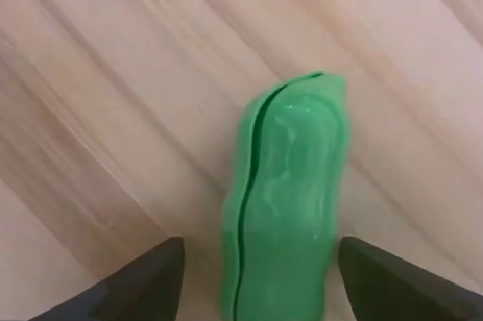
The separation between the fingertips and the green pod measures 3 cm.
